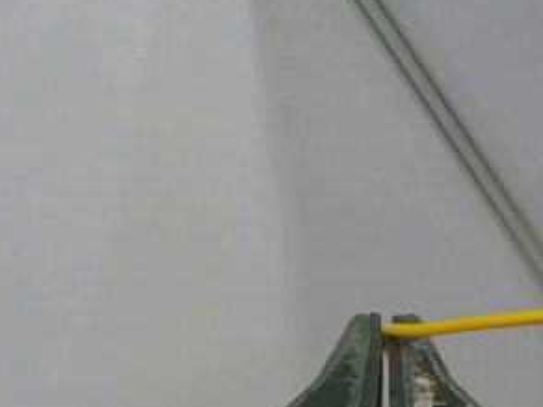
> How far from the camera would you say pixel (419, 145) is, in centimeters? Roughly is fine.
99 cm
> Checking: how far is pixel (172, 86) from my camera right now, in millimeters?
825 mm
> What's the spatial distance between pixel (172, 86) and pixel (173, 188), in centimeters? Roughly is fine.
10 cm
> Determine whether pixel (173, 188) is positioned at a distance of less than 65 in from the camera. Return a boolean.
True
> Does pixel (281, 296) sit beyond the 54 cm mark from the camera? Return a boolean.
True
